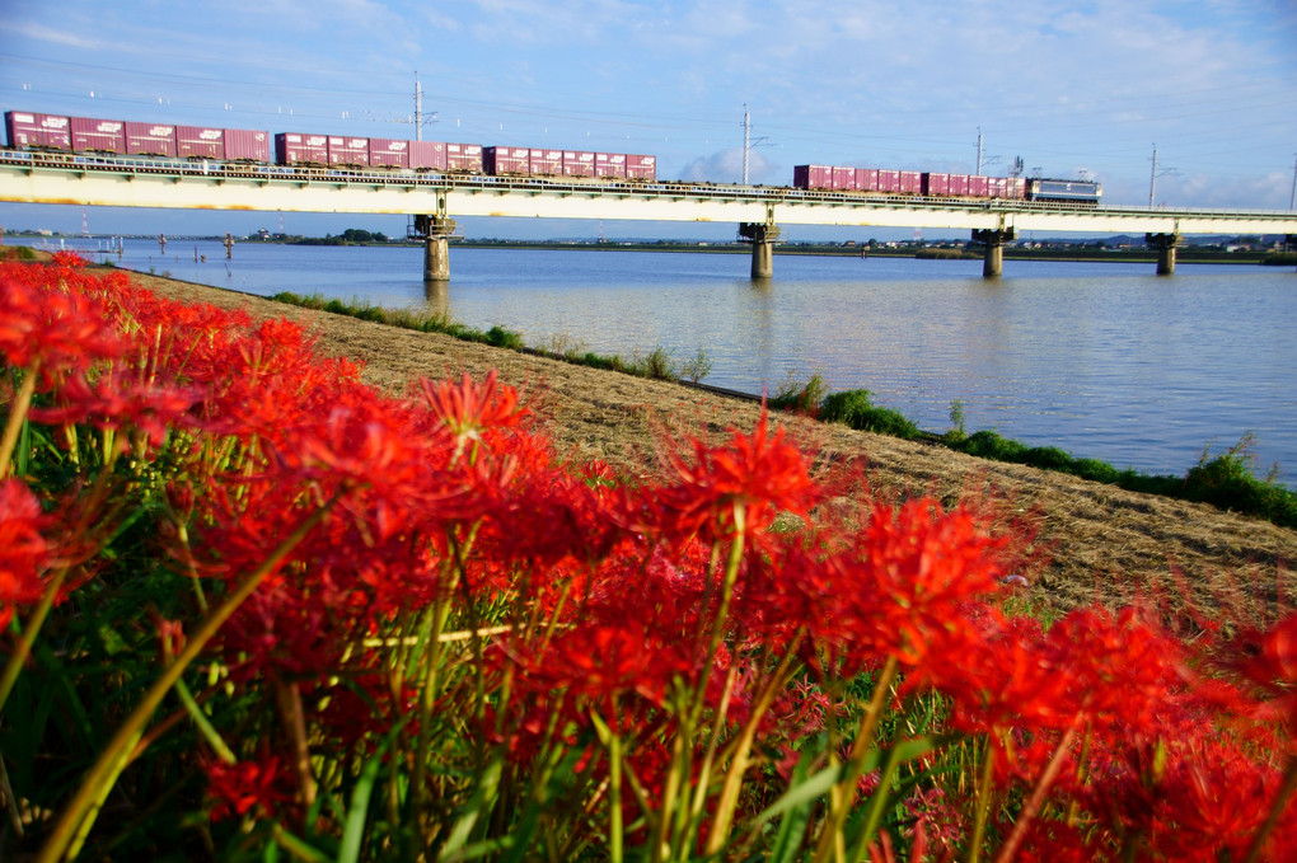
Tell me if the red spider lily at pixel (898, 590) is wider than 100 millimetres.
yes
